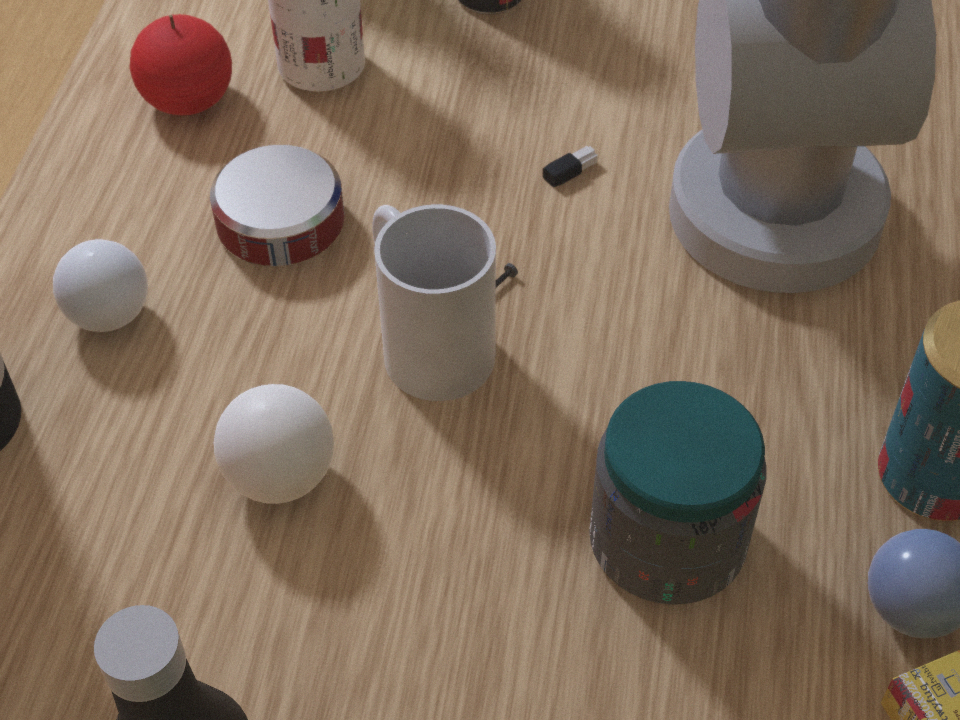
the can near (277, 205) depth estimate = 935mm.
spatial distance the point at (853, 166) to the can near (277, 205) = 374mm.
est. distance the ball near (100, 285) to the point at (901, 516) = 486mm.
